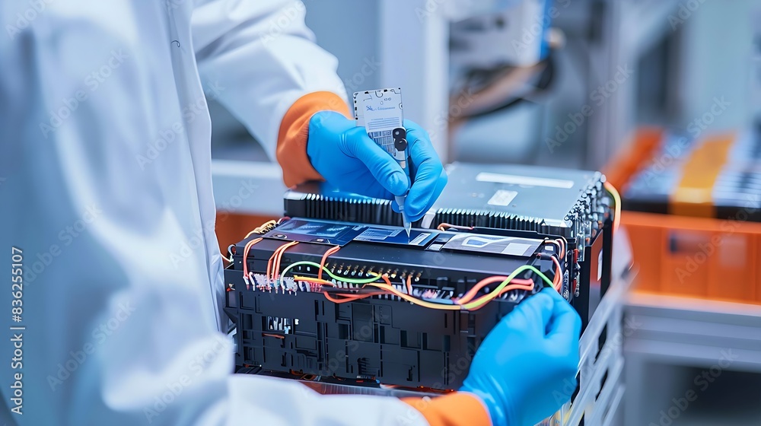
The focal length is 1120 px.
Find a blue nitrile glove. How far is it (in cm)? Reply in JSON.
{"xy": [374, 163], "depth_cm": 110.9}
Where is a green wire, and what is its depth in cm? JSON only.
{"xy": [463, 306], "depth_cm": 94.0}
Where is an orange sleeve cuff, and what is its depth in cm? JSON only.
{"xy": [300, 135], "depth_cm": 125.6}
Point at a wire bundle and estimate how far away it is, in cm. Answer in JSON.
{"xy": [391, 290], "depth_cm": 95.5}
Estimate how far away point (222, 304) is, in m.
1.049
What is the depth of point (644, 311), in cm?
143.8
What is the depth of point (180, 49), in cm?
94.9
